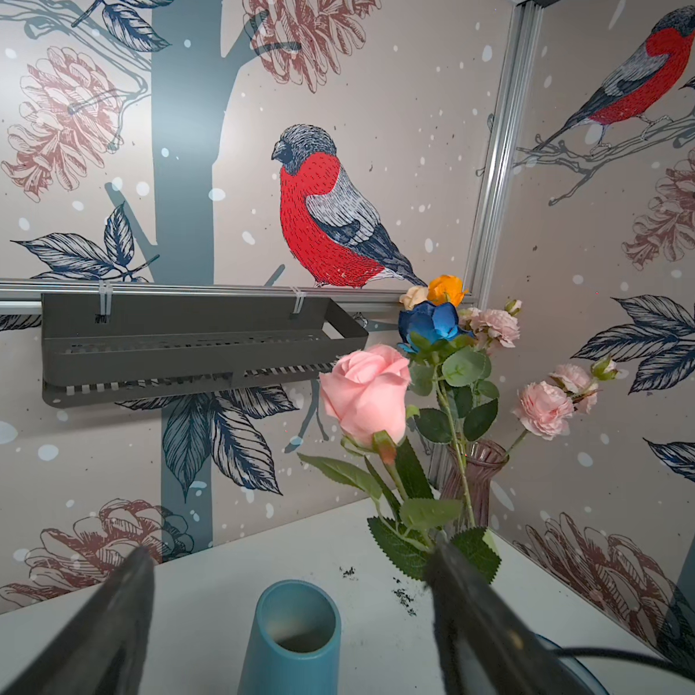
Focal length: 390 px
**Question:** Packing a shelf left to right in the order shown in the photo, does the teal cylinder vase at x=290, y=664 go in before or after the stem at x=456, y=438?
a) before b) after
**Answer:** a) before

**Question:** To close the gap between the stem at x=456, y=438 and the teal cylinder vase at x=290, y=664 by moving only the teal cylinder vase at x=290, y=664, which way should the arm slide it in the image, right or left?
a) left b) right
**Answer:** b) right

